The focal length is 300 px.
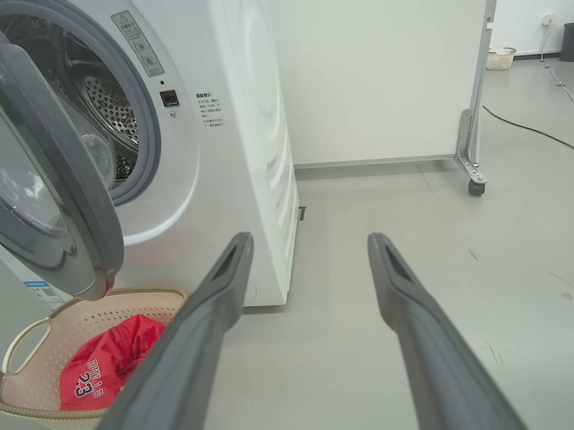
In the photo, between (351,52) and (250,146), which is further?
(351,52)

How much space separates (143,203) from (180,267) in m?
0.14

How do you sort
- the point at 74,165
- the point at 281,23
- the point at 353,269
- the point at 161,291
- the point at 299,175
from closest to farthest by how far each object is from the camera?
the point at 74,165 → the point at 161,291 → the point at 353,269 → the point at 281,23 → the point at 299,175

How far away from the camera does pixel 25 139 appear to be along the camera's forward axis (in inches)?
9.24

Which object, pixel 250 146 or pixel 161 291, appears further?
pixel 161 291

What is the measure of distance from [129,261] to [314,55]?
73.1cm

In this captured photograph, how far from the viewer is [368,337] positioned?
51.8 centimetres

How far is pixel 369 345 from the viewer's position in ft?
1.66

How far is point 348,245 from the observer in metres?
0.76

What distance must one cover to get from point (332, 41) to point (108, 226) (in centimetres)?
79.5

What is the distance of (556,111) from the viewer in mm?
1152

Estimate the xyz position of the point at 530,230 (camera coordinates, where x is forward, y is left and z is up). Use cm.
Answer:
(63.9, -55.5, -3.3)

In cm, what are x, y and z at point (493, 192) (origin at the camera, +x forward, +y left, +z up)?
(79.9, -57.4, 6.5)

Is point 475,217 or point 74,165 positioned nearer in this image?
point 74,165

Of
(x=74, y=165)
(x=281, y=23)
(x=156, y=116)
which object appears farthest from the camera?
(x=281, y=23)

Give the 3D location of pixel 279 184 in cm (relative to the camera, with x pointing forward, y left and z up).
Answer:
(64.4, 2.0, 6.5)

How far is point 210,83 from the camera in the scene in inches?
15.45

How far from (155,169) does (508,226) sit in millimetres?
764

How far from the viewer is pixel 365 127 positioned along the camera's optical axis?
0.95 meters

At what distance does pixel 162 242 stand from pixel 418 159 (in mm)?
825

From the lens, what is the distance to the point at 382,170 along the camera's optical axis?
3.533 ft

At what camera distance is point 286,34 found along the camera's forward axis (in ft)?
2.79

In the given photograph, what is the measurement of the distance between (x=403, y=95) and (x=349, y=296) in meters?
0.63
